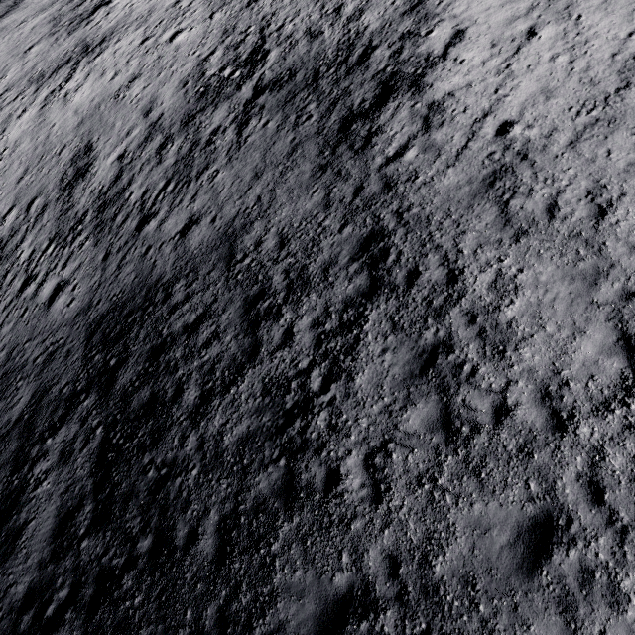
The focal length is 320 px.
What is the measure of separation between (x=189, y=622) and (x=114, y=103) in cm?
2689

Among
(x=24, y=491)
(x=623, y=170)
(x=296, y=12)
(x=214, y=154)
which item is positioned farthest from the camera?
(x=296, y=12)

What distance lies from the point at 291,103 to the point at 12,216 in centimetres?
1880

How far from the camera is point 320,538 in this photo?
7.15m

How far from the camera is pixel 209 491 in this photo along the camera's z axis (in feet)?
28.2

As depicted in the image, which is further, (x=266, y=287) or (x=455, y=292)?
(x=266, y=287)

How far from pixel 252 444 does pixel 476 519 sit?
552cm

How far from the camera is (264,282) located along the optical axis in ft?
35.8

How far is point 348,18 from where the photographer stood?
16688mm

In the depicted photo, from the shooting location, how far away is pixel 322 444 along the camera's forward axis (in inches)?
315

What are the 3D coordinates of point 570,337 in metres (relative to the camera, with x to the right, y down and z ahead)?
(5.76, 0.46, 7.25)

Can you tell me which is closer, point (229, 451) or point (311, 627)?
point (311, 627)

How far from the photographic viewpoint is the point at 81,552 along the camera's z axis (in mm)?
9438

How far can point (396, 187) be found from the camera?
10734 mm

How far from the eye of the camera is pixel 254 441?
871 centimetres

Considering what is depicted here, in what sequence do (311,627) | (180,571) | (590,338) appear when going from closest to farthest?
(311,627), (590,338), (180,571)

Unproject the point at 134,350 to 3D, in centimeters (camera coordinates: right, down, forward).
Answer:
(-691, 125, 1198)

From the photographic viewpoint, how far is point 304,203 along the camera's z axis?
11.9m

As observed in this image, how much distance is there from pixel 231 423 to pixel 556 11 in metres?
19.7

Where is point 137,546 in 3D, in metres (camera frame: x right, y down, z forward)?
(-4.99, 6.33, 8.79)

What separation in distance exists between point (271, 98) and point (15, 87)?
27.0 meters

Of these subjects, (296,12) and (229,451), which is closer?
(229,451)

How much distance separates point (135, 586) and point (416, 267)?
11.5 metres
